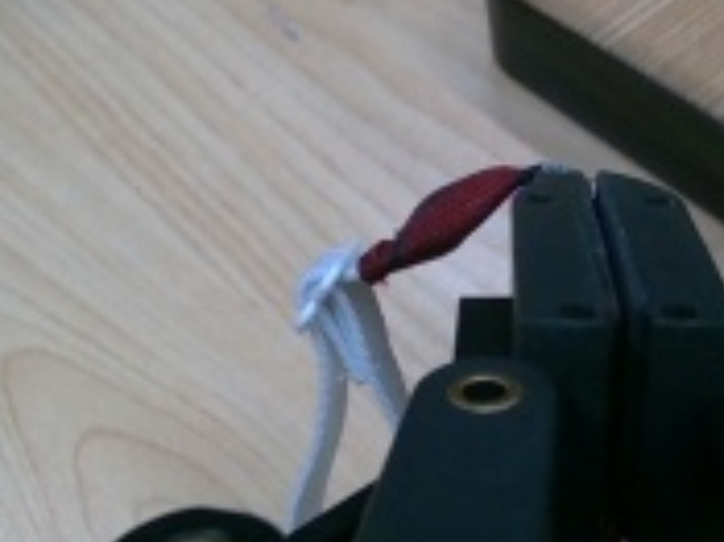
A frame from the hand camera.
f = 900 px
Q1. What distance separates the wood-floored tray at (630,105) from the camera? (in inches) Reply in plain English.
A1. Close to 7.8 in.

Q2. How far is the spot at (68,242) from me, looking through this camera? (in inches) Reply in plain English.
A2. I'd estimate 9.1 in.

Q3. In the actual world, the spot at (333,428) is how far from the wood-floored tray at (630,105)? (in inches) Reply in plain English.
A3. I'd say 3.8 in.

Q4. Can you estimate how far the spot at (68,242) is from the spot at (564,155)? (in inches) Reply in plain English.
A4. My estimate is 4.8 in.

